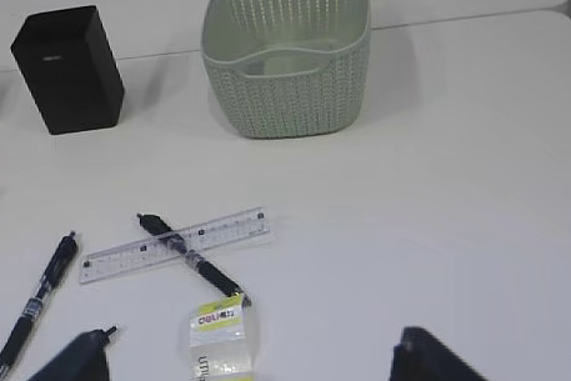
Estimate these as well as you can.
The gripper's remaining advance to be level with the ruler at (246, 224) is 35.2 centimeters.
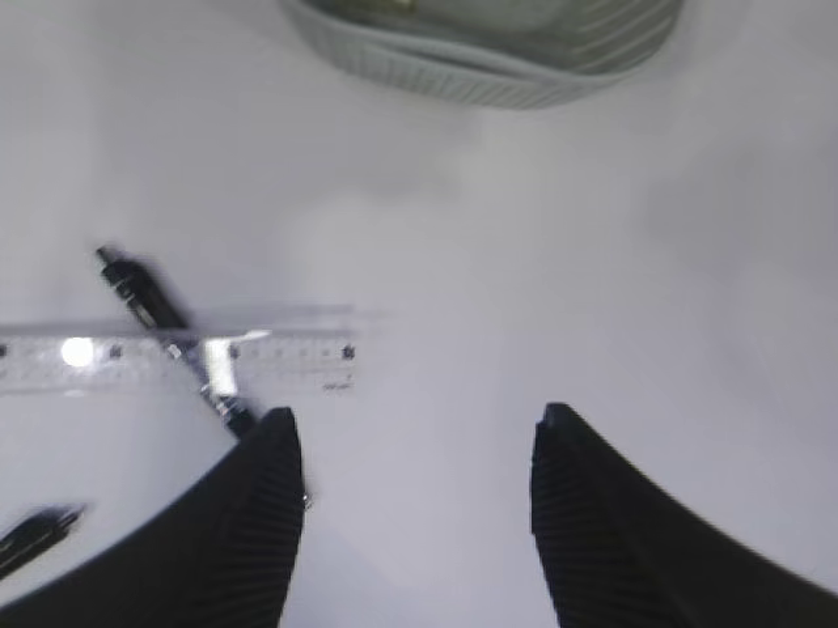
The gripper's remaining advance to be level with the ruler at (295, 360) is 15.3 centimeters.
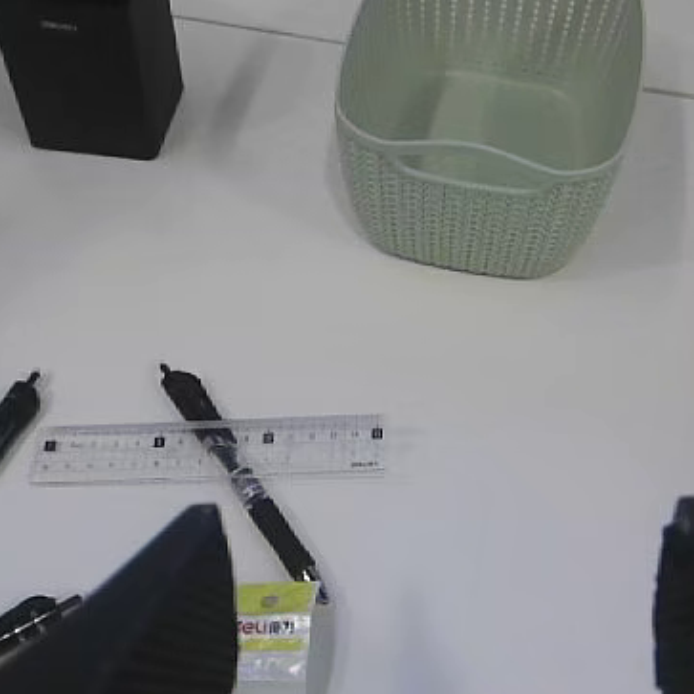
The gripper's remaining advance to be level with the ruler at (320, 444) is 28.3 centimeters.
